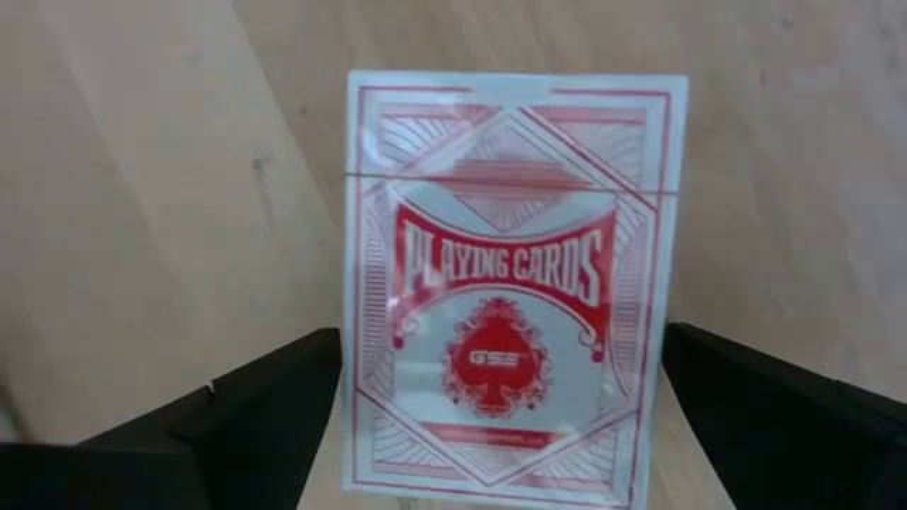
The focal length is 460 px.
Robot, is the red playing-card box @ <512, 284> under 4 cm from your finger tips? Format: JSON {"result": true}
